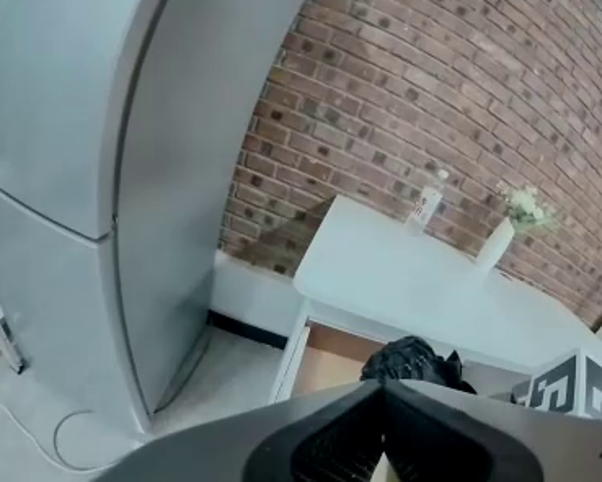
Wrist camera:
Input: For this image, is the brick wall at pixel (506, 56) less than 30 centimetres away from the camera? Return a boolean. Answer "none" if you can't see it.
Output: False
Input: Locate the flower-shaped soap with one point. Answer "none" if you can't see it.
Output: none
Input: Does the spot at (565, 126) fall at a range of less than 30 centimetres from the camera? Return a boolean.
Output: False
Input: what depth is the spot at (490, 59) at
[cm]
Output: 55.5
